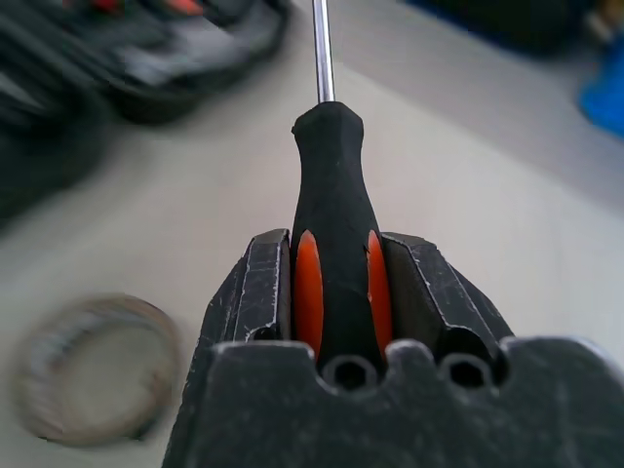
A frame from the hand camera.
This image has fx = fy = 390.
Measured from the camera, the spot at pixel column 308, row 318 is 75 millimeters away.
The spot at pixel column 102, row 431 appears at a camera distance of 126 millimeters.
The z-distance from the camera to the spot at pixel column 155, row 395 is 137 millimeters.
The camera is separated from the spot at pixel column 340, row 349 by 69 millimeters.
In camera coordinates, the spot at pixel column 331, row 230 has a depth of 87 millimeters.
